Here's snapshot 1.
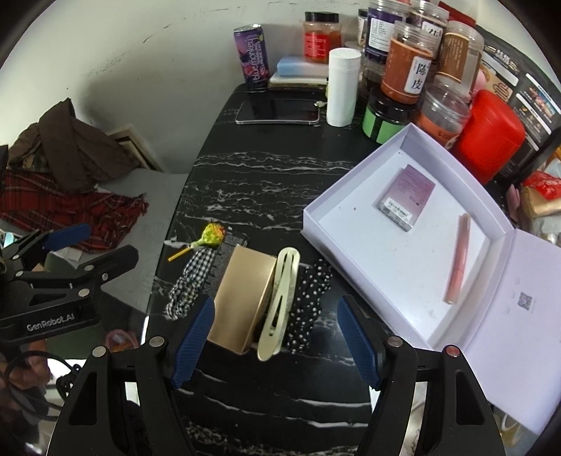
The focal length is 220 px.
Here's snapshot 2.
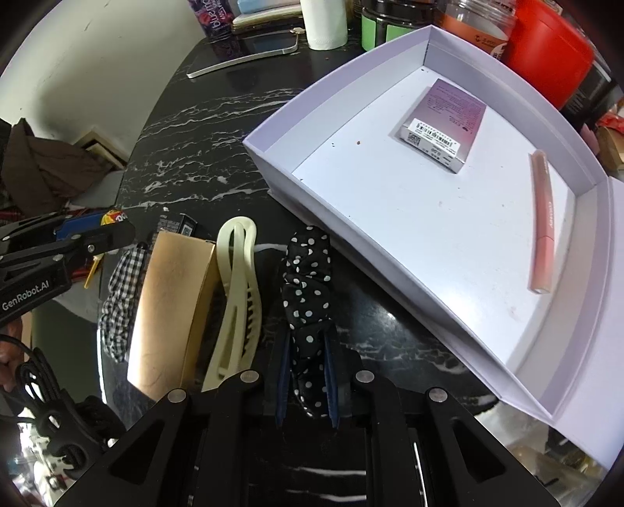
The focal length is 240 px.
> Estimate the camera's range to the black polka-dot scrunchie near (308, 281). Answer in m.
0.112 m.
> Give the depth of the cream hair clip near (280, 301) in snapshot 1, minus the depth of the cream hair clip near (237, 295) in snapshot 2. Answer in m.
0.085 m.
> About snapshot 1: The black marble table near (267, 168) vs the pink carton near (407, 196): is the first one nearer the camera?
Nope.
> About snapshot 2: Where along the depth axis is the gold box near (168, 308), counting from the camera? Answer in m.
0.111 m.
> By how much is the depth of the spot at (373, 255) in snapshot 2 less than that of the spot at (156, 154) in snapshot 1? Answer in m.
0.603 m.
